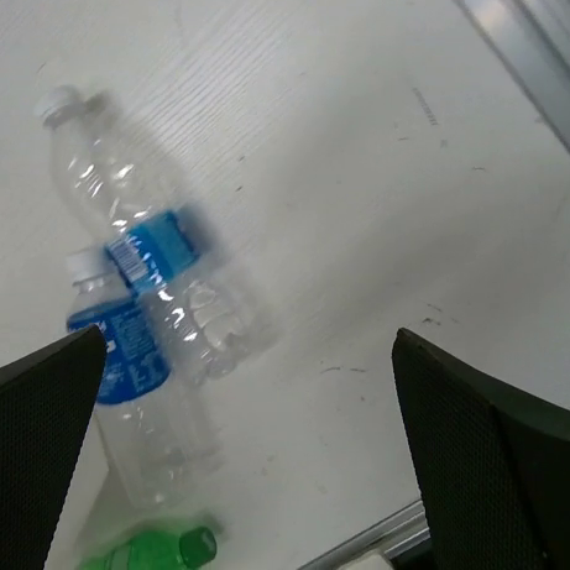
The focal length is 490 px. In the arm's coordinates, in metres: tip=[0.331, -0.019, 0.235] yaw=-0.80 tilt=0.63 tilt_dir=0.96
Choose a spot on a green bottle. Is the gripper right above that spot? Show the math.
Green bottle: at (156, 548)
Going straight down, the gripper lands at: (299, 223)
Gap right in the image ≈ -0.119 m
Gap up in the image ≈ -0.289 m
Image right, in the arm's axes = (cos(yaw), sin(yaw)) = (cos(-0.80), sin(-0.80)) = (0.697, -0.717)
Image up, in the arm's axes = (-sin(yaw), cos(yaw)) = (0.717, 0.697)
Move = gap right × image right + gap up × image up = -0.119 × (0.697, -0.717) + (-0.289) × (0.717, 0.697) = (-0.290, -0.116) m
Target = tip + move = (0.331, -0.019) + (-0.290, -0.116) = (0.041, -0.135) m
Distance to move = √((-0.290)² + (-0.116)²) = 0.312 m
Lined up (within 0.02 m)? 0.312 ≥ 0.02, so no
